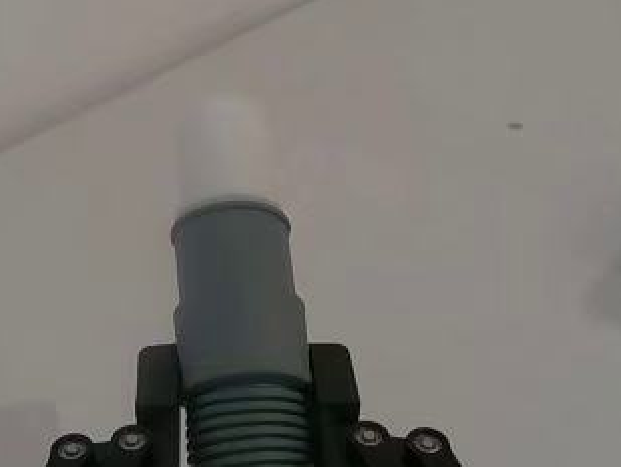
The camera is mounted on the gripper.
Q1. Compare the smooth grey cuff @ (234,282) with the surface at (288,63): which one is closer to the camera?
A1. The smooth grey cuff @ (234,282).

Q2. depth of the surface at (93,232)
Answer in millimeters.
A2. About 292 millimeters.

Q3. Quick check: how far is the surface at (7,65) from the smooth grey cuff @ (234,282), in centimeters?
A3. About 26 centimeters.

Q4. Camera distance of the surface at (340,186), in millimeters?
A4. About 318 millimeters.

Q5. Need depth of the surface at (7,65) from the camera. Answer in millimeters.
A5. About 353 millimeters.

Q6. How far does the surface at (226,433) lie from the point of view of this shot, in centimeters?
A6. About 14 centimeters.

